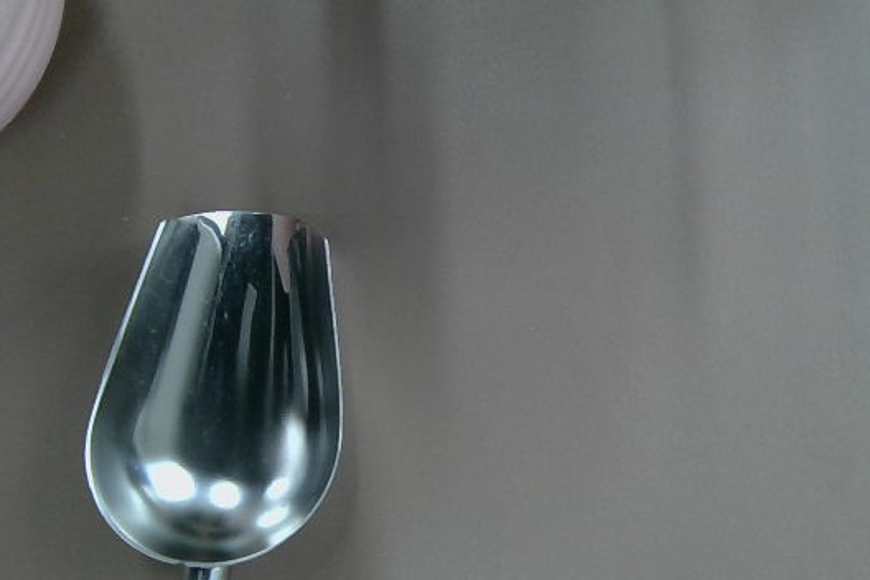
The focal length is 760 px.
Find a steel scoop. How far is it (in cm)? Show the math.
Location: (219, 420)
Edge pixels: (86, 448), (308, 517)
Apparent size = √((308 − 86)² + (517 − 448)²) = 232 px
Real size ≈ 8.8 cm
Depth = focal length × real size / apparent size = 760 × 8.8 / 232 = 28.8 cm
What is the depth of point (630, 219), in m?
0.338
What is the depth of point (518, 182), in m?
0.337
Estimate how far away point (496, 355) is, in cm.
33.7
